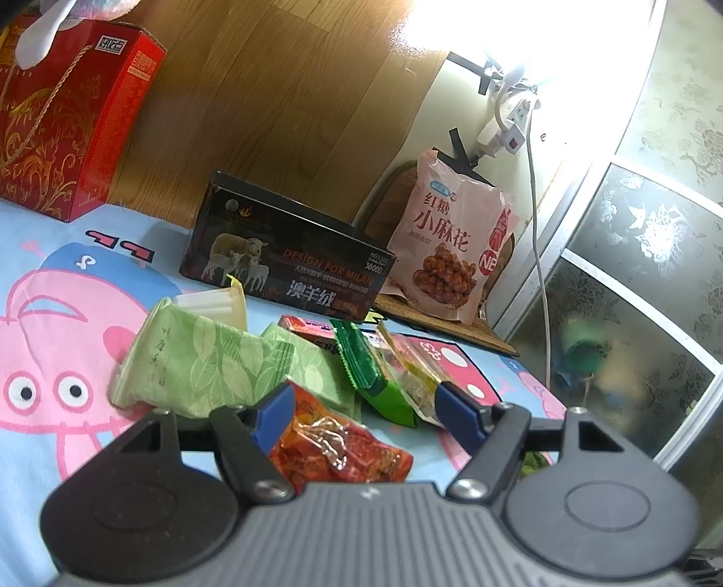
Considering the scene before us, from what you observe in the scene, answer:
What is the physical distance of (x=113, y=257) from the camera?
0.712 feet

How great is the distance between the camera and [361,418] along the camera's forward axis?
218 millimetres

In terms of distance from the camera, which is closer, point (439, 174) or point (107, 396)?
point (107, 396)

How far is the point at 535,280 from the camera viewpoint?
707 millimetres

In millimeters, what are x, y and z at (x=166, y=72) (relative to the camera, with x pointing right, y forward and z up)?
(-245, 271, 286)

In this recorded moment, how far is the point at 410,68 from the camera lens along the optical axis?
15.32 inches

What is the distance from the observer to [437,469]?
0.208 metres

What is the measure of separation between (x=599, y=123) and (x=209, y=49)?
83.4 cm

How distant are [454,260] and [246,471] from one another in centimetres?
47.3

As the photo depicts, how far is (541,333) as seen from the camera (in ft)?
2.259

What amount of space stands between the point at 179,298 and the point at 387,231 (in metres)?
0.378

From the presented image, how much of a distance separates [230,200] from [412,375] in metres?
0.198

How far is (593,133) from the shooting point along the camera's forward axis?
60.0cm

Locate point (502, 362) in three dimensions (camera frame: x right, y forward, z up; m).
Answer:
(0.214, 0.515, -0.084)

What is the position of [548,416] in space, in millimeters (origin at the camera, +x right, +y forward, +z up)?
(245, 403, -146)

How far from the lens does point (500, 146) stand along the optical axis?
505 millimetres

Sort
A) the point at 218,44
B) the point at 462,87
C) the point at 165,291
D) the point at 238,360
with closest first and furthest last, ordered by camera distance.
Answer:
the point at 238,360 < the point at 165,291 < the point at 218,44 < the point at 462,87

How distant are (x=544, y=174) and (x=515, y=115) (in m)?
0.222

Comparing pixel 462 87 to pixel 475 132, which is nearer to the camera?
pixel 462 87

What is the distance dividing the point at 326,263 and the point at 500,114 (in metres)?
0.370

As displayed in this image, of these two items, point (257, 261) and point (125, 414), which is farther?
point (257, 261)

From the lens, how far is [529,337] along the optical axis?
0.708 metres

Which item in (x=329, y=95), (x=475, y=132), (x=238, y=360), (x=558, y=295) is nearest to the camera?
(x=238, y=360)
